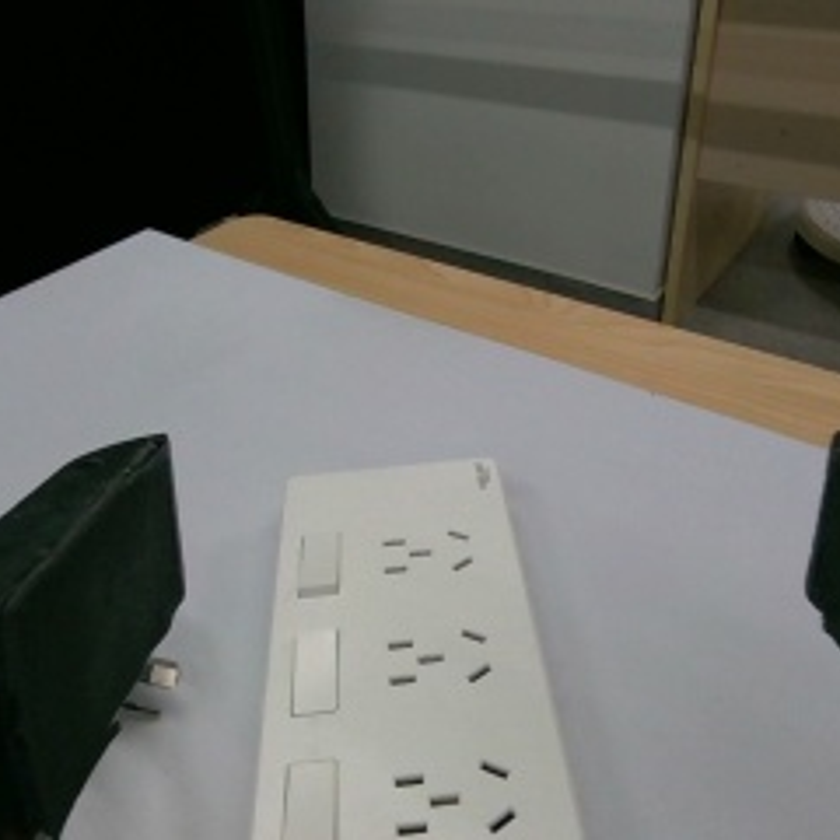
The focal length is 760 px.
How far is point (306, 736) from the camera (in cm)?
21.6
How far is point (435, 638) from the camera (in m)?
0.24
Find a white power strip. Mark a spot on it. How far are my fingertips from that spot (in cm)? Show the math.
Where the fingertips would meet: at (489, 464), depth ≈ 11.2 cm
White power strip: at (411, 750), depth ≈ 21.0 cm
Forward = object depth − fingertip depth = 21.0 − 11.2 = 9.8 cm
Right of the fingertips ≈ -1.4 cm
Down from the fingertips ≈ 8.5 cm
Distance = √(forward² + right² + down²) = √(9.8² + (-1.4)² + 8.5²) = 13.0 cm
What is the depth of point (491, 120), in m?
1.53
